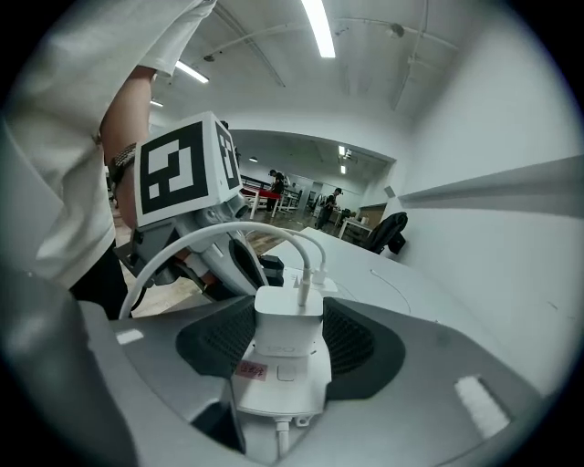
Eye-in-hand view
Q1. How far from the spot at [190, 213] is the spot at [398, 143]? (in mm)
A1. 3198 millimeters

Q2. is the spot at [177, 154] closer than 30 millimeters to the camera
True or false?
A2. false

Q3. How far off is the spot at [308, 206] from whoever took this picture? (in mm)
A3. 5208 millimeters

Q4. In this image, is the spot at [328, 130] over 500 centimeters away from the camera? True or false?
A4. false

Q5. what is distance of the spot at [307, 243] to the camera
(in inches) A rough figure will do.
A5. 23 inches

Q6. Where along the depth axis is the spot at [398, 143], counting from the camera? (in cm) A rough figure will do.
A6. 192 centimeters

